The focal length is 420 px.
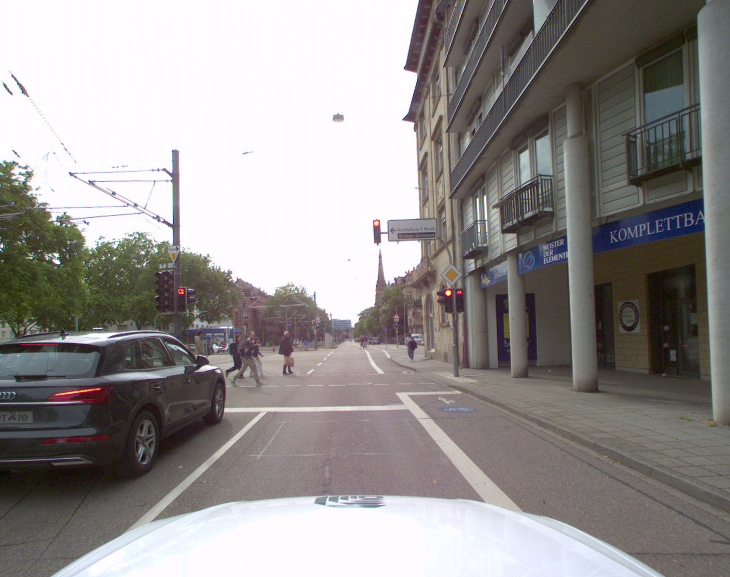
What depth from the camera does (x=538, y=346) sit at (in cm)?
1730

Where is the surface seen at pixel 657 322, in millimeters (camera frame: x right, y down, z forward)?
(8702, 1081, 13075)

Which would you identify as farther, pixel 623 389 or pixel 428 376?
pixel 428 376

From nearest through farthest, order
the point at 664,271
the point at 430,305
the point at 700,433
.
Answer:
the point at 700,433 → the point at 664,271 → the point at 430,305

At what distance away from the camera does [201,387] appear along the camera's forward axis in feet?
20.7

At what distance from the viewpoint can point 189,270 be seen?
7175cm

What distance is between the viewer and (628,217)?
9.75 metres

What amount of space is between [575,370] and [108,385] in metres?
9.38

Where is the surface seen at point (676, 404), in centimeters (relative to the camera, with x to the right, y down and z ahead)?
(547, 205, 756)

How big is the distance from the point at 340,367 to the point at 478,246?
9.09 metres

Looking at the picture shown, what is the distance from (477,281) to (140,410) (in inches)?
580

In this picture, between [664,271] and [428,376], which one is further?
[428,376]

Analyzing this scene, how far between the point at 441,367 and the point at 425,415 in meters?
10.6

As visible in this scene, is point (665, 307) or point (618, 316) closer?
point (665, 307)

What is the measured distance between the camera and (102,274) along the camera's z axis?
242ft

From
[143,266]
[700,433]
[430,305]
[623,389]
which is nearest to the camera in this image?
[700,433]

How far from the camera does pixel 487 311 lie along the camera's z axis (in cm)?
1740

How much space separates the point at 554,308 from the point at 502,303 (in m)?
2.02

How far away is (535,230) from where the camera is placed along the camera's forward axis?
12.1 meters

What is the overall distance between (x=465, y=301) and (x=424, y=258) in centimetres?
593

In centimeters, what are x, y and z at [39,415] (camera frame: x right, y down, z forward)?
(-306, 118, 370)

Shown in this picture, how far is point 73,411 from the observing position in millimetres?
3796

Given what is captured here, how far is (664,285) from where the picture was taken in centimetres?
1318
